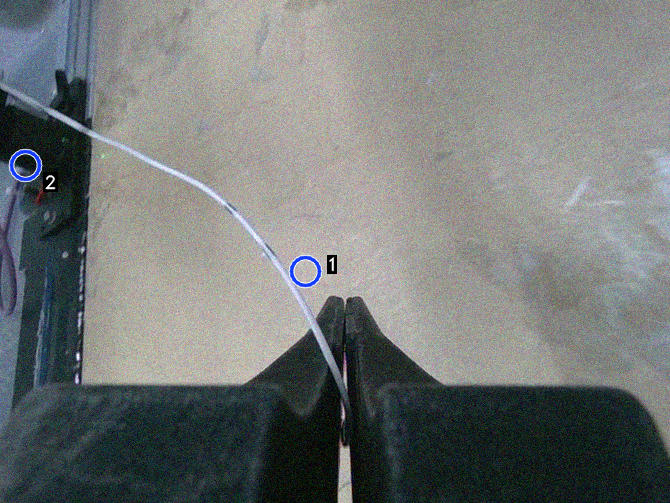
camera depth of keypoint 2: 20 inches
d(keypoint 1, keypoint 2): 15 inches
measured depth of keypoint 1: 11 inches
